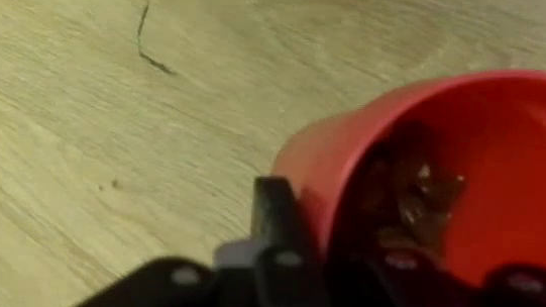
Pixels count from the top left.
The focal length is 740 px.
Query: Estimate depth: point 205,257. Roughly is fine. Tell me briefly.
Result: Around 37 centimetres.
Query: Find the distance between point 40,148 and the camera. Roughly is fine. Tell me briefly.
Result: Close to 41 centimetres.
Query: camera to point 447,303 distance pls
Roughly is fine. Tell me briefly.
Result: Somewhere near 12 centimetres.
